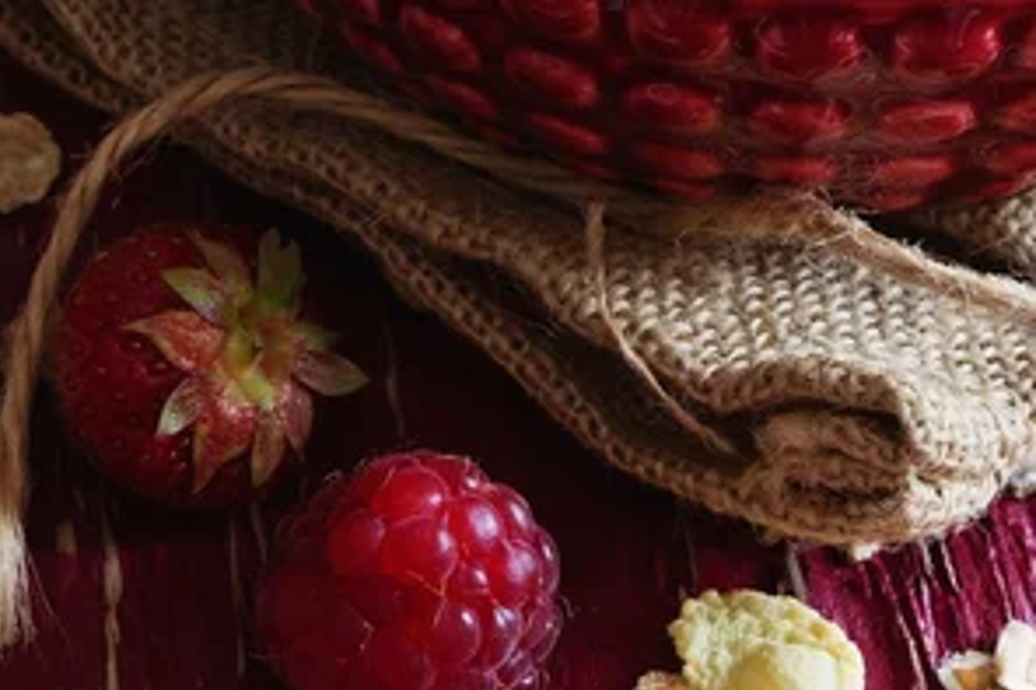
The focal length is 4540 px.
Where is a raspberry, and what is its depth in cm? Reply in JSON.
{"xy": [411, 607], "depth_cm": 33.4}
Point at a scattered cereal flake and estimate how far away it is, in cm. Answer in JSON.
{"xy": [768, 660], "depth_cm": 34.4}
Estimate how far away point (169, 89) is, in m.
0.374
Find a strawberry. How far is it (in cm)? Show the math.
Location: (194, 362)
Edge pixels: (103, 250), (278, 471)
Span in the image = √((278 − 103)² + (471 − 250)²) = 282 px
Actual span ≈ 2.2 cm
Depth = focal length × actual span ÷ span in the image = 4540 × 2.2 ÷ 282 = 35.4 cm
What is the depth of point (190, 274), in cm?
35.5
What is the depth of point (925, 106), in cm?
33.8
